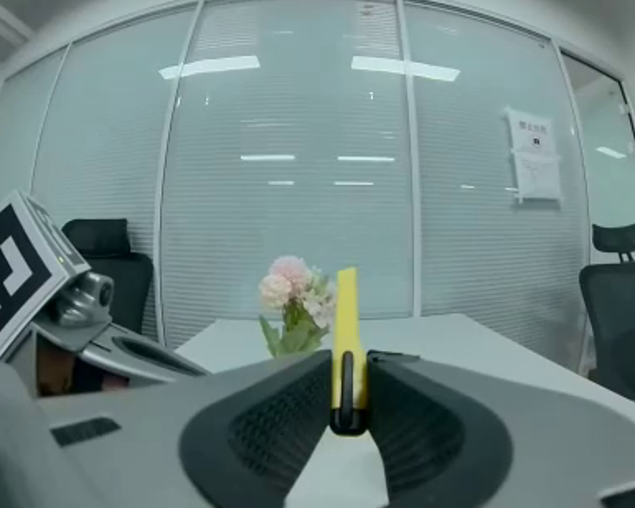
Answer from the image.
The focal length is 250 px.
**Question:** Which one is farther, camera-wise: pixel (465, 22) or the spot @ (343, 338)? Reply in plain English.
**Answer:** Pixel (465, 22), by depth.

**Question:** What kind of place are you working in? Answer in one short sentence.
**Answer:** I am in an office-like room with frosted glass walls.

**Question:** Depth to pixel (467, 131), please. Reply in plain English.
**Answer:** Roughly 94.0 centimeters.

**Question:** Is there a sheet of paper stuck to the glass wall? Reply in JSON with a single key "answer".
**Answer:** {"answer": "yes"}

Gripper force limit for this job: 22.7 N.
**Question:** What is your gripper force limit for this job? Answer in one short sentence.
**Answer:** My gripper force limit is 22.7 N.

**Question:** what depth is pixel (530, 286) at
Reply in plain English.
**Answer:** The depth is 97.1 centimeters.

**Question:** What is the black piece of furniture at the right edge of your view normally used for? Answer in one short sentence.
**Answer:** It is normally used for sitting on.

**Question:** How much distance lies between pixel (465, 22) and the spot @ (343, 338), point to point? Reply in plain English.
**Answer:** ~174.6 centimeters

